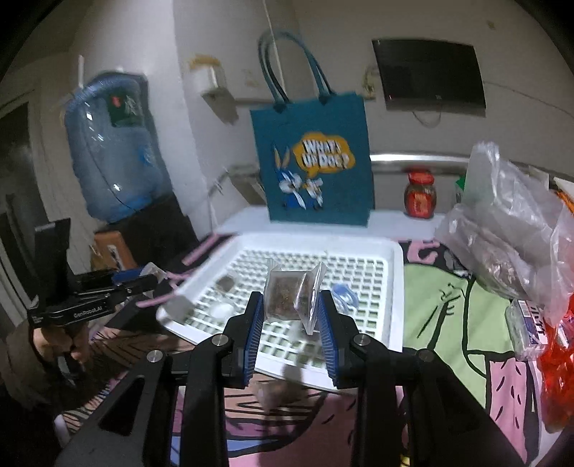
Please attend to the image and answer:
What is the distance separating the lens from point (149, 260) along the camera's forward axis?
0.506 m

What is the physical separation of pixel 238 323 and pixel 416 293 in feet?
0.895

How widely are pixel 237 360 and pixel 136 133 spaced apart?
1.996ft

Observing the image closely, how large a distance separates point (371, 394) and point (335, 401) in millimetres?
169

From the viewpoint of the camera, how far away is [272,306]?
114mm

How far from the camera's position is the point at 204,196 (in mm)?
609

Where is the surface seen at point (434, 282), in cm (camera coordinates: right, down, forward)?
(21.9, 6.3, 27.6)

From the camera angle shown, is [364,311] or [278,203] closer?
[364,311]

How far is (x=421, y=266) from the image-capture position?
314mm

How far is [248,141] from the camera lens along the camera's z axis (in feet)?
2.434

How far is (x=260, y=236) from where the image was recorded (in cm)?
43.7

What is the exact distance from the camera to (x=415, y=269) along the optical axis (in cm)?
31.0

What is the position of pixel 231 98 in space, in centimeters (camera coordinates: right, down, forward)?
(-19.6, -48.6, 62.2)

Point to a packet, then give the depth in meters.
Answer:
[292,298], 0.111 meters

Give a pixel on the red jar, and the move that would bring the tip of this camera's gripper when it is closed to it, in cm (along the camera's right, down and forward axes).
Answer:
(420,194), offset (29.5, -14.1, 29.6)

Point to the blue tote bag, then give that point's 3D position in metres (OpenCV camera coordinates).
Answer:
[316, 162], at (0.063, -0.179, 0.476)

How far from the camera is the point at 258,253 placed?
0.424m

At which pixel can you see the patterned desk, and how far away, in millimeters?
(459, 316), 210 millimeters

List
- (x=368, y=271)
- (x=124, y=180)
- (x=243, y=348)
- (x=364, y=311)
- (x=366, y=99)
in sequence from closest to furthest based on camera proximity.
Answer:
(x=243, y=348)
(x=364, y=311)
(x=368, y=271)
(x=124, y=180)
(x=366, y=99)

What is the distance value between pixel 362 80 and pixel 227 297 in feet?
5.173

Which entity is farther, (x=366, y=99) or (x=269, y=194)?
(x=366, y=99)
